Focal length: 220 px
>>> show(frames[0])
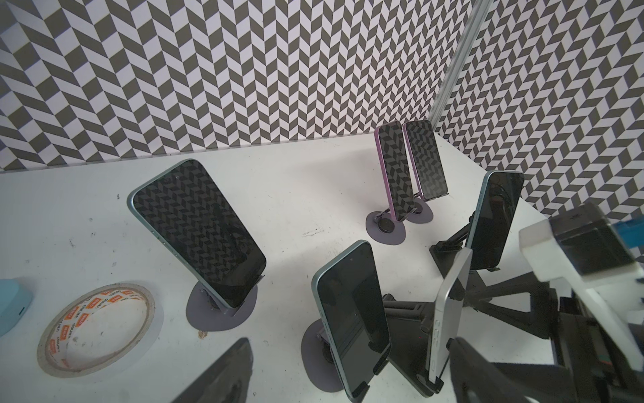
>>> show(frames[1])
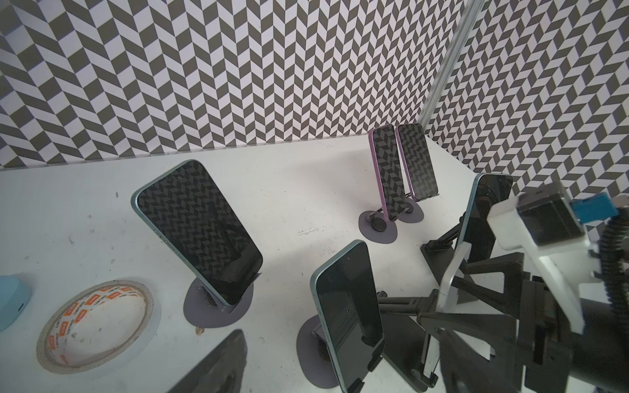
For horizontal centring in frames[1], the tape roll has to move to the right.
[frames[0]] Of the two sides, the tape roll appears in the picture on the left.
